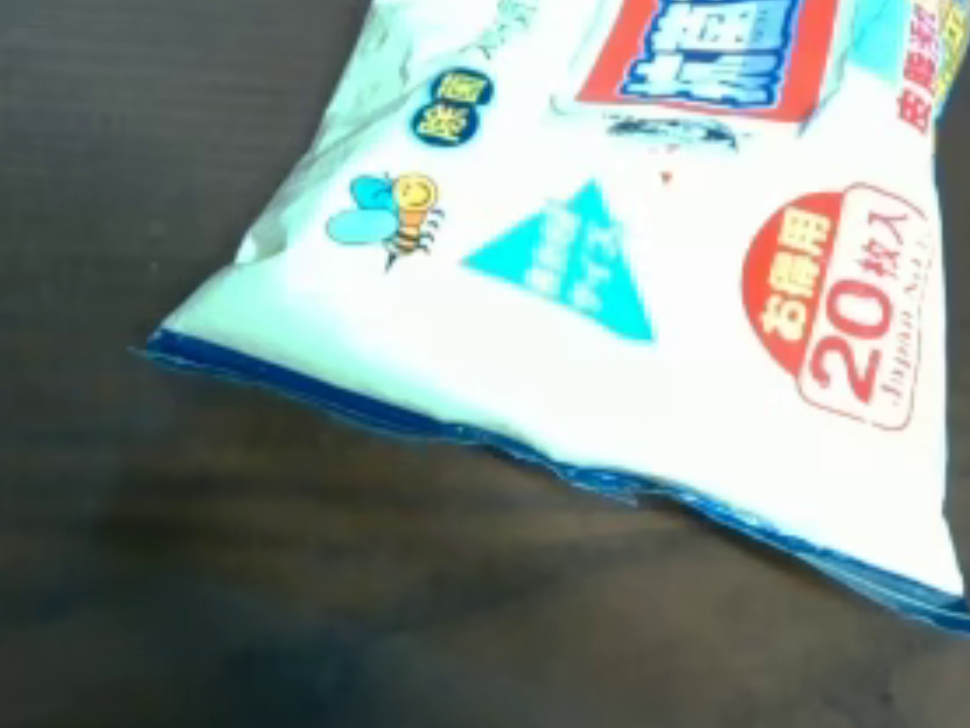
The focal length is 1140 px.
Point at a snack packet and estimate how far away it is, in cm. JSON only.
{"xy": [590, 264], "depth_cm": 18.2}
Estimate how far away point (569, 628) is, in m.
0.19
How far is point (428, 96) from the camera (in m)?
0.19
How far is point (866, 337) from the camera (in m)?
0.19
